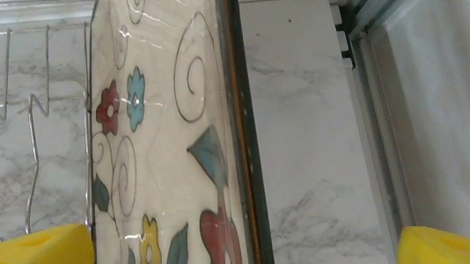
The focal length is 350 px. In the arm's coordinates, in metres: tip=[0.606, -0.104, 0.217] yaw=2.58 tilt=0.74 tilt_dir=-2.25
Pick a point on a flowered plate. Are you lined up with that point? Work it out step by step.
Flowered plate: at (181, 236)
Going straight down, the gripper lands at: (244, 243)
Error right in the picture ≈ -0.019 m
Error up in the picture ≈ 0.000 m
Picture right, in the arm's axes = (cos(yaw), sin(yaw)) = (cos(2.58), sin(2.58)) = (-0.846, 0.533)
Picture up, in the arm's axes = (-sin(yaw), cos(yaw)) = (-0.533, -0.846)
Move = error right * picture right + error up * picture up = -0.019 * (-0.846, 0.533) + 0.000 * (-0.533, -0.846) = (0.016, -0.010) m
Goal = tip + move = (0.606, -0.104) + (0.016, -0.010) = (0.622, -0.114) m
Length of the move = sqrt(0.016^2 + (-0.010)^2) = 0.019 m
Lined up (within 0.02 m)? 0.019 < 0.02, so yes
